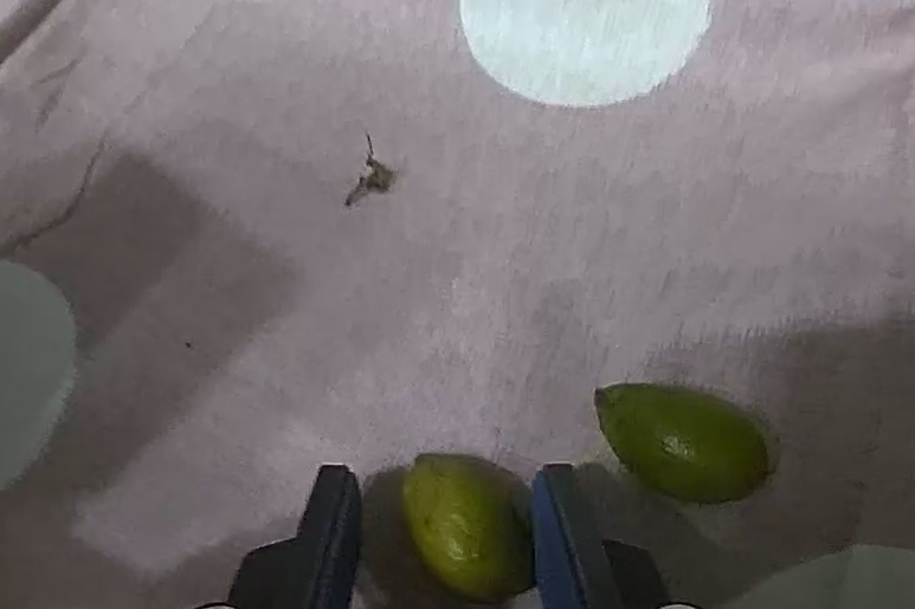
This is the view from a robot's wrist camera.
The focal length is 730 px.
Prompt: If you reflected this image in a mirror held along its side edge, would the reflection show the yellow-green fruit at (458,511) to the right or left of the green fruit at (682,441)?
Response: right

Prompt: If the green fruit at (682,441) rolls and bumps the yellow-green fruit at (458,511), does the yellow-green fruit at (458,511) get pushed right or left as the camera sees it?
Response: left

